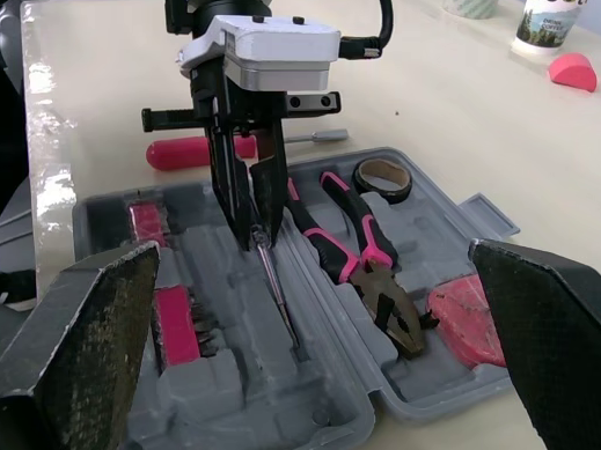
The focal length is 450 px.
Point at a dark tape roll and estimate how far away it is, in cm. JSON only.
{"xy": [371, 169], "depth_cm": 33.9}
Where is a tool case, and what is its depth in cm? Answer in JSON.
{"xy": [242, 418], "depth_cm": 21.0}
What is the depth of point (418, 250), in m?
0.289
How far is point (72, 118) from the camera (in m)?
0.416
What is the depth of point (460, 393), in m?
0.214
